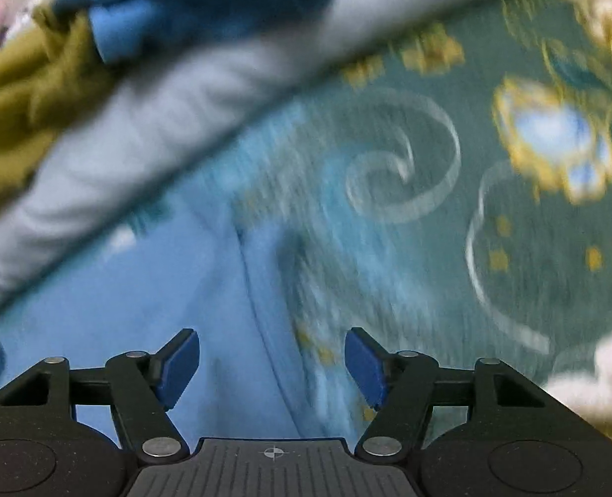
Q: Measure how far the floral bedspread @ (550, 190) and the point at (2, 276) are from each other. (in cm) Number only.
A: 47.9
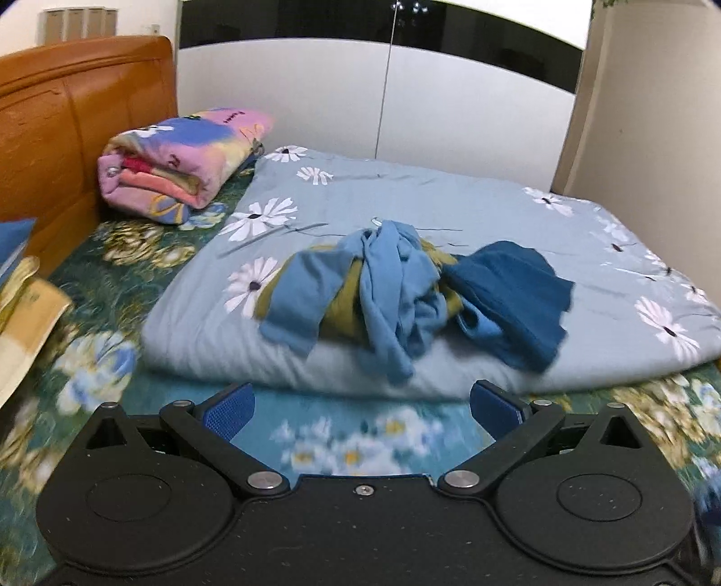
Q: Measure how far the folded quilt @ (495, 211) and the floral bedspread @ (112, 288) are from each other. (in cm) Number only.
A: 113.2
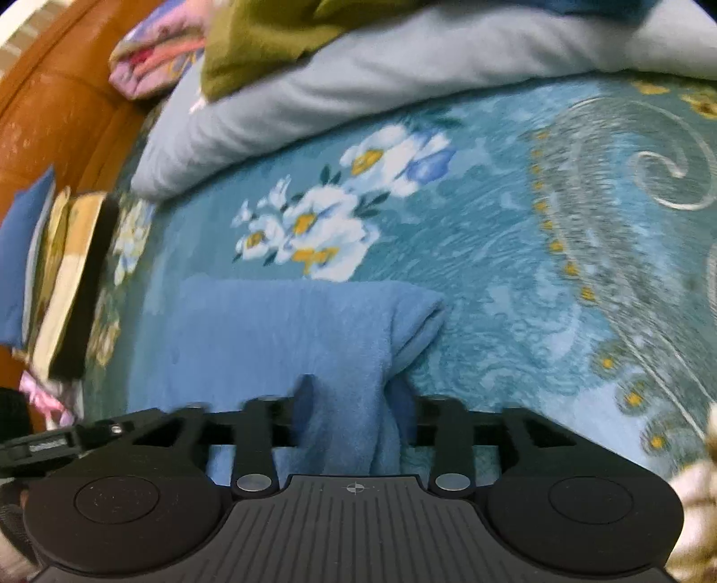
Q: Measure how far the point at (393, 70) and the point at (381, 237) are from each other. (in cm) Number only.
A: 15.0
